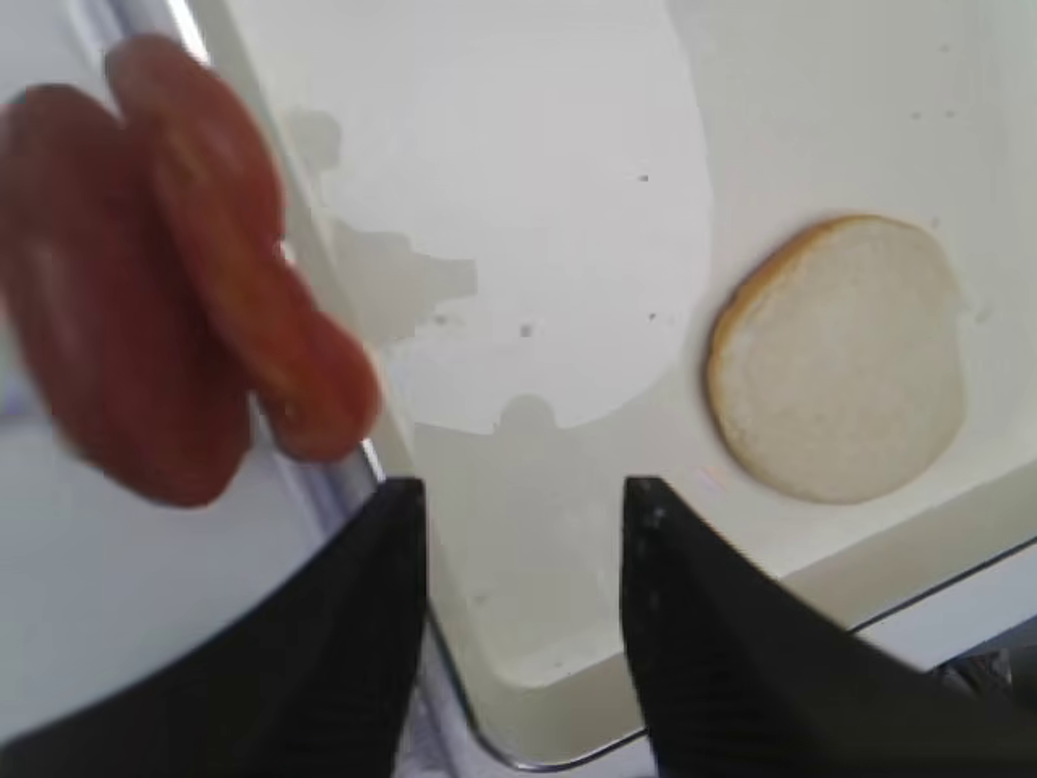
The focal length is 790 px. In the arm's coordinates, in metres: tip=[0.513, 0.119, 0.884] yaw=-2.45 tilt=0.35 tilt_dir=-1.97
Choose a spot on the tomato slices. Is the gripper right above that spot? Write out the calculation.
Tomato slices: at (164, 292)
Going straight down, the gripper lands at: (404, 378)
Gap right in the picture ~ -0.052 m
Gap up in the picture ~ 0.033 m
Picture right, in the arm's axes = (cos(yaw), sin(yaw)) = (cos(-2.45), sin(-2.45)) = (-0.770, -0.638)
Picture up, in the arm's axes = (-sin(yaw), cos(yaw)) = (0.638, -0.770)
Move = gap right * picture right + gap up * picture up = -0.052 * (-0.770, -0.638) + 0.033 * (0.638, -0.770) = (0.061, 0.008) m
Target = tip + move = (0.513, 0.119) + (0.061, 0.008) = (0.574, 0.127) m
Length of the move = sqrt(0.061**2 + 0.008**2) = 0.062 m
Lined up (within 0.02 m)? 0.062 >= 0.02, so no
